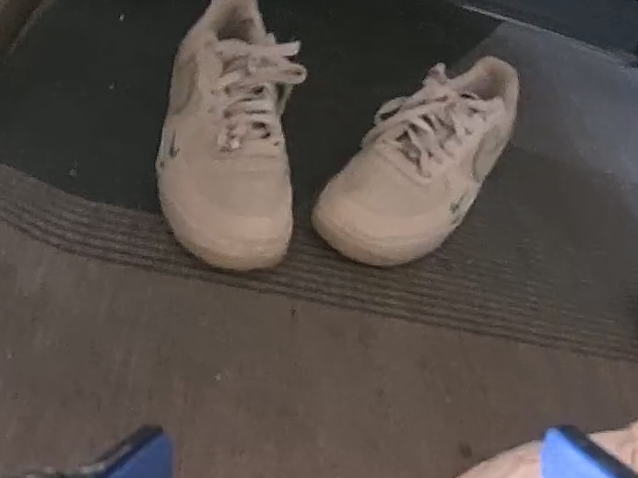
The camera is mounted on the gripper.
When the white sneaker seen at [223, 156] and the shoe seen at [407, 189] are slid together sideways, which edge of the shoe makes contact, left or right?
Left.
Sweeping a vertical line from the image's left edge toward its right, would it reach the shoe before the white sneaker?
No.
